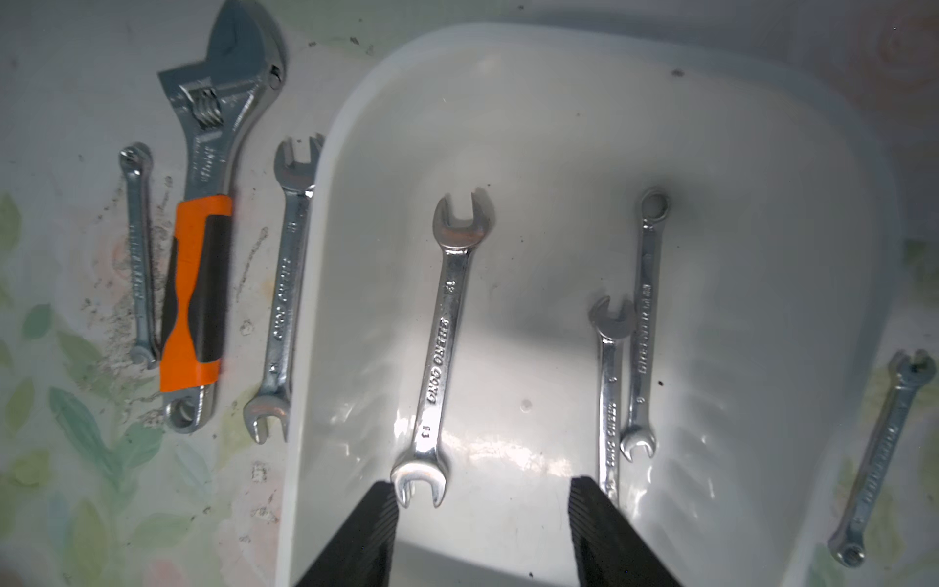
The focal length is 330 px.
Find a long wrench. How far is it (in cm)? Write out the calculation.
Position in the image: (446, 334)
Edge pixels: (419, 481), (463, 220)
Size in pixels = √((463 - 419)² + (481 - 220)²) = 265 px
Physical size ≈ 12.9 cm
Depth = focal length · physical size / size in pixels = 330 · 12.9 / 265 = 16.1 cm
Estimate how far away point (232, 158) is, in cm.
16.8
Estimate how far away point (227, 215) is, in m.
0.166
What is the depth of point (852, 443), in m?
0.156
